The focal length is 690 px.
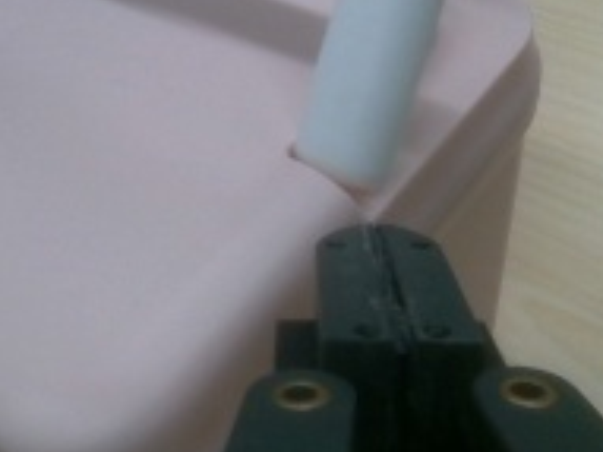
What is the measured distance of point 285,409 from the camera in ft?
0.22

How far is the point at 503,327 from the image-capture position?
26.7cm

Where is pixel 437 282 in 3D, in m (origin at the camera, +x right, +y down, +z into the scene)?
(0.018, 0.008, 0.091)

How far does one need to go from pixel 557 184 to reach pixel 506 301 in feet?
0.23

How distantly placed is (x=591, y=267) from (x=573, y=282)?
0.01m

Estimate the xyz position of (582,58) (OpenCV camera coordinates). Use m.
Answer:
(0.149, -0.089, 0.362)

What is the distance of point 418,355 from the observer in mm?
77

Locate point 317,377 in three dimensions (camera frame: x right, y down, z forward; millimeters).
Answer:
(2, 16, 73)

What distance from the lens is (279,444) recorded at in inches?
2.46

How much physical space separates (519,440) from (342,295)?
0.104 ft

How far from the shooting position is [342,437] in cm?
6.4

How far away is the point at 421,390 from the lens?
77 mm

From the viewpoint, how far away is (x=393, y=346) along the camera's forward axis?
7.8 centimetres

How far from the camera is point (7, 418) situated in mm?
98

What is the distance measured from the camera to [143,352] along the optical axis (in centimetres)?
10.4
